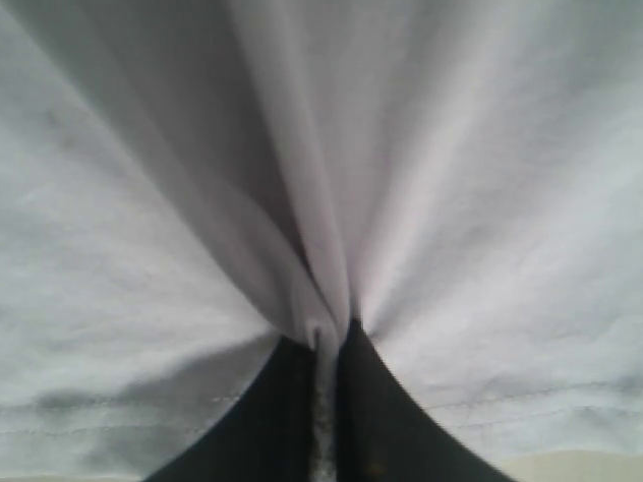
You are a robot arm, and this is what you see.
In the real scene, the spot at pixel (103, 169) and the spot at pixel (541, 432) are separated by 120 millimetres, point to point.
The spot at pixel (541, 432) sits 129 millimetres from the camera.
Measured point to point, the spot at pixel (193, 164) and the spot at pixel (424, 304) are 58 millimetres apart.
